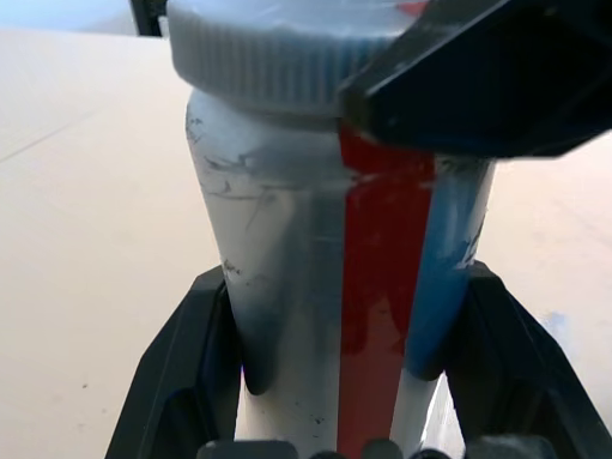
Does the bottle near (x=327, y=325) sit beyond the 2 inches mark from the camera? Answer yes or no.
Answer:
Yes
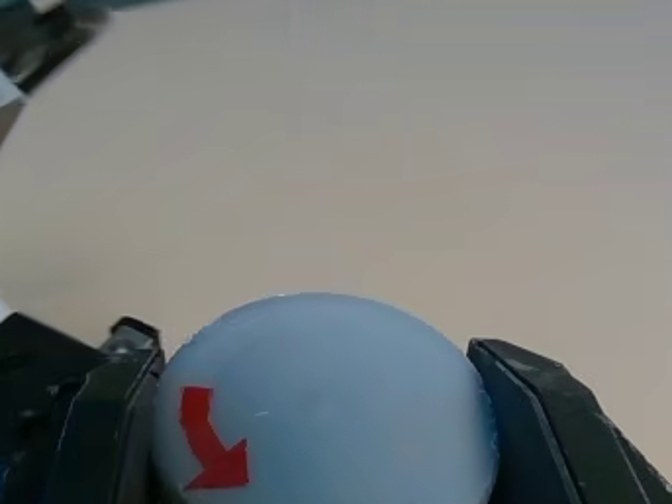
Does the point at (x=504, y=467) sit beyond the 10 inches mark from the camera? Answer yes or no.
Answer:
No
